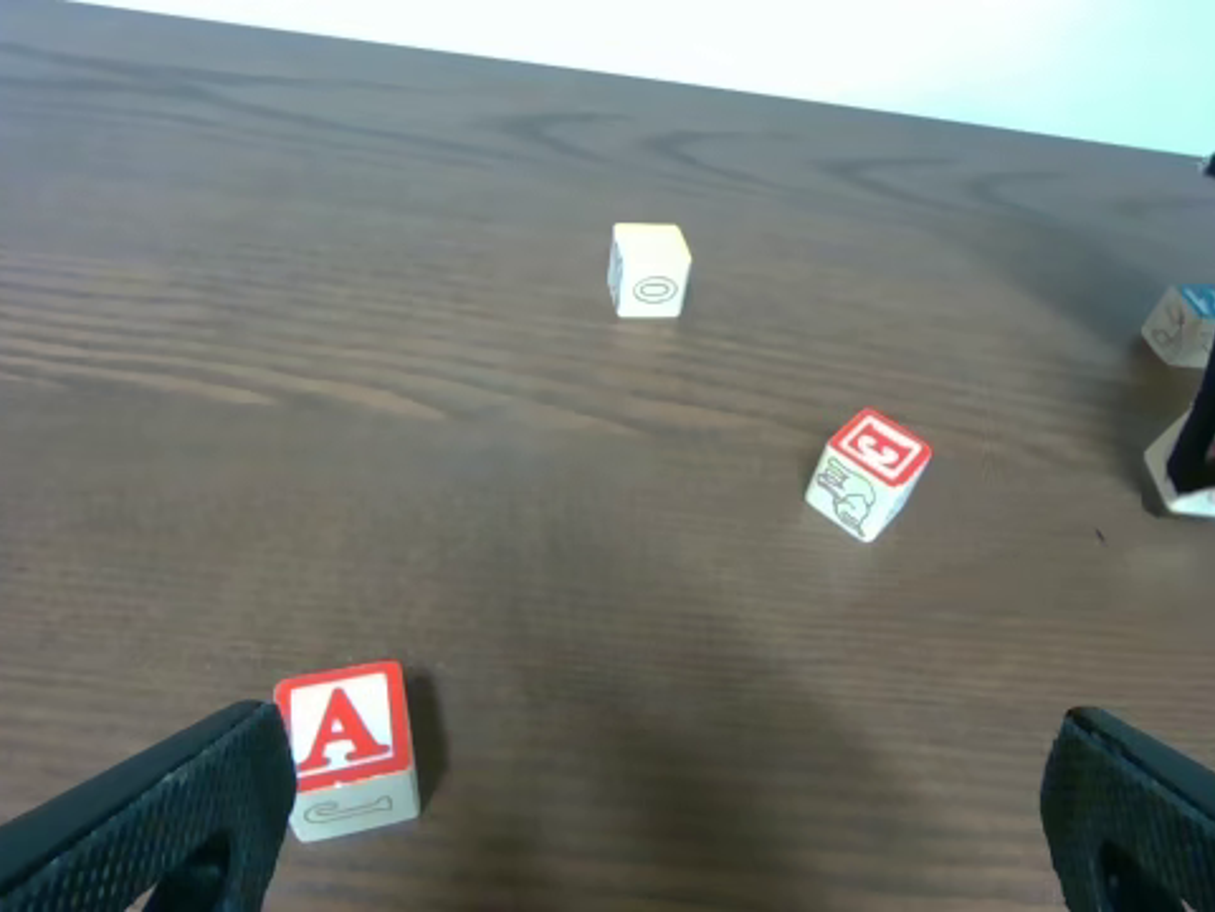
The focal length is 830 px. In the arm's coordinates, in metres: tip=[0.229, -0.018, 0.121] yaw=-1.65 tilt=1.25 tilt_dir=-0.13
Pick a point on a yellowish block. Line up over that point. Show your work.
Yellowish block: at (654, 267)
Spot straight below the gripper: below the image
Gap right in the image ~ 0.013 m
Gap up in the image ~ 0.267 m
Image right, in the arm's axes = (cos(yaw), sin(yaw)) = (cos(-1.65), sin(-1.65)) = (-0.079, -0.997)
Image up, in the arm's axes = (-sin(yaw), cos(yaw)) = (0.997, -0.079)
Move = gap right * image right + gap up * image up = 0.013 * (-0.079, -0.997) + 0.267 * (0.997, -0.079) = (0.265, -0.034) m
Goal = tip + move = (0.229, -0.018) + (0.265, -0.034) = (0.494, -0.052) m
Length of the move = sqrt(0.265**2 + (-0.034)**2) = 0.267 m
Lined up to begin with (within 0.02 m)? 0.267 >= 0.02, so no
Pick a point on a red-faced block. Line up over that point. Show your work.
Red-faced block: at (869, 475)
Spot straight below the gripper: below the image
Gap right in the image ~ 0.088 m
Gap up in the image ~ 0.152 m
Image right, in the arm's axes = (cos(yaw), sin(yaw)) = (cos(-1.65), sin(-1.65)) = (-0.079, -0.997)
Image up, in the arm's axes = (-sin(yaw), cos(yaw)) = (0.997, -0.079)
Move = gap right * image right + gap up * image up = 0.088 * (-0.079, -0.997) + 0.152 * (0.997, -0.079) = (0.145, -0.100) m
Goal = tip + move = (0.229, -0.018) + (0.145, -0.100) = (0.374, -0.118) m
Length of the move = sqrt(0.145**2 + (-0.100)**2) = 0.176 m
Lined up to begin with (within 0.02 m)? 0.176 >= 0.02, so no
